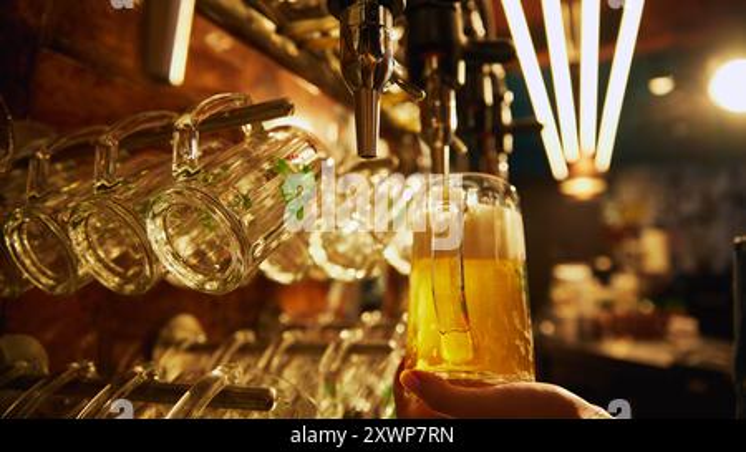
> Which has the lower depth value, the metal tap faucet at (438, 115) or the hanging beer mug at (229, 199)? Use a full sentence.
Checking the metal tap faucet at (438, 115) against the hanging beer mug at (229, 199), the one with less depth is the hanging beer mug.
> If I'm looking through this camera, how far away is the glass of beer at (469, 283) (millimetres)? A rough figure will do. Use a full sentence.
The depth of the glass of beer at (469, 283) is 586 millimetres.
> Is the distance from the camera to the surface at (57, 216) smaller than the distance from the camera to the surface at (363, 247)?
yep
